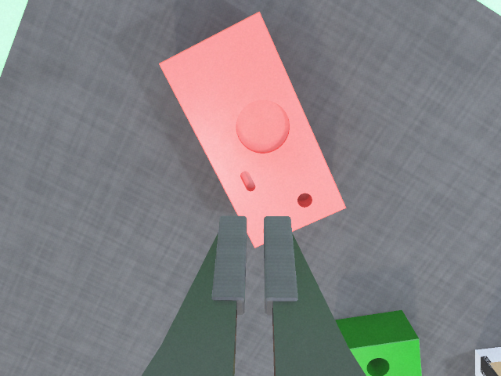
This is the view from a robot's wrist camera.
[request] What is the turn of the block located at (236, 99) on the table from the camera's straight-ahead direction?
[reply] 27°
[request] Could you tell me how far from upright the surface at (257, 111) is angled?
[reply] 90°
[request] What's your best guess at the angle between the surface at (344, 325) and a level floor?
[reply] 90°
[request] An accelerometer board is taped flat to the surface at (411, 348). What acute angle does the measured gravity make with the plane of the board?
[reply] 90°
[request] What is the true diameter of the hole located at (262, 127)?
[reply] 1 inch
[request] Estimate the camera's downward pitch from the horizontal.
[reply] 73°
